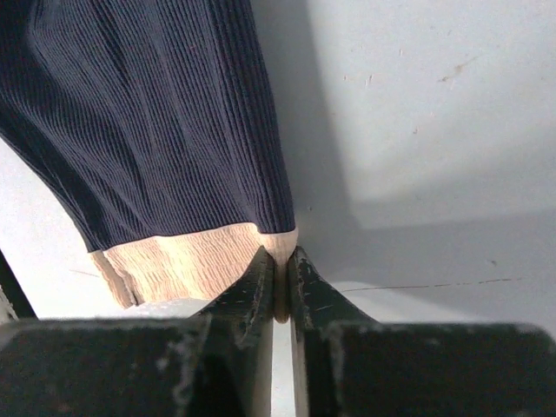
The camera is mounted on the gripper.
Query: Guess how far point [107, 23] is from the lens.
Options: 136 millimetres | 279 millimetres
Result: 136 millimetres
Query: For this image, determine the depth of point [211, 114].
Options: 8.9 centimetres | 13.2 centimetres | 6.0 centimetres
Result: 13.2 centimetres
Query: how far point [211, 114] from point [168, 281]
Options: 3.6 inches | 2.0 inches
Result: 3.6 inches
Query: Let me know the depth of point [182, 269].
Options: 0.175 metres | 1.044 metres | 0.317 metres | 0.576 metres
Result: 0.175 metres
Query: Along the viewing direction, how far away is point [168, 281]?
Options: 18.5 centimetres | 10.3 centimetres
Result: 18.5 centimetres
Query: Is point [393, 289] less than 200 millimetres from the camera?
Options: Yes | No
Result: Yes
